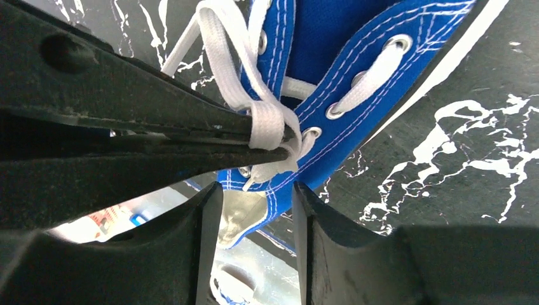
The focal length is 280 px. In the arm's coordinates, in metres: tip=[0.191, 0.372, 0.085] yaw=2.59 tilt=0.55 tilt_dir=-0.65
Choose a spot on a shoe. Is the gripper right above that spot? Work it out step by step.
Shoe: pixel (335, 56)
Going straight down, the gripper lands at: (309, 117)
Error right in the picture ≈ 0.023 m
Error up in the picture ≈ 0.071 m
Picture right, in the arm's axes = (cos(yaw), sin(yaw)) = (cos(2.59), sin(2.59)) = (-0.852, 0.524)
Picture up, in the arm's axes = (-sin(yaw), cos(yaw)) = (-0.524, -0.852)
Move = error right × picture right + error up × picture up = 0.023 × (-0.852, 0.524) + 0.071 × (-0.524, -0.852) = (-0.057, -0.048) m
Target = tip + move = (0.191, 0.372) + (-0.057, -0.048) = (0.134, 0.324) m
Distance to move = √((-0.057)² + (-0.048)²) = 0.075 m
Lined up (within 0.02 m)? 0.075 ≥ 0.02, so no
